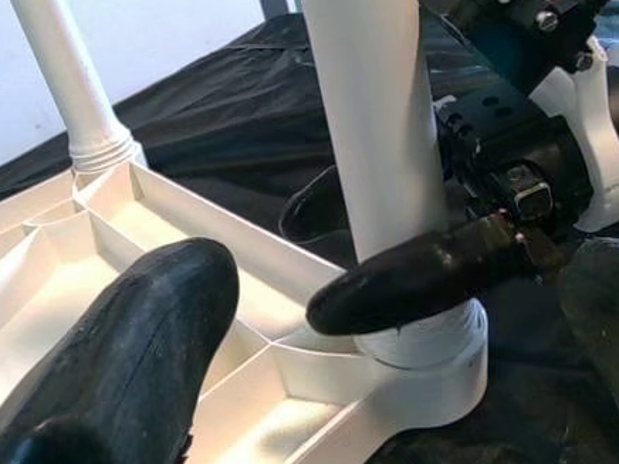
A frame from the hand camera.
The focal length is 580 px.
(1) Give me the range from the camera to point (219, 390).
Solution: The camera is 0.218 metres from point (219, 390).
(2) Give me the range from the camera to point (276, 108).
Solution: The camera is 0.515 metres from point (276, 108).
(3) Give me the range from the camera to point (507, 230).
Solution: The camera is 0.177 metres from point (507, 230).
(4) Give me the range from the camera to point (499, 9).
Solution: The camera is 0.157 metres from point (499, 9).
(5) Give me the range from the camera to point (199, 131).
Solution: The camera is 0.504 metres from point (199, 131).
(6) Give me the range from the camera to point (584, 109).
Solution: The camera is 0.172 metres from point (584, 109).
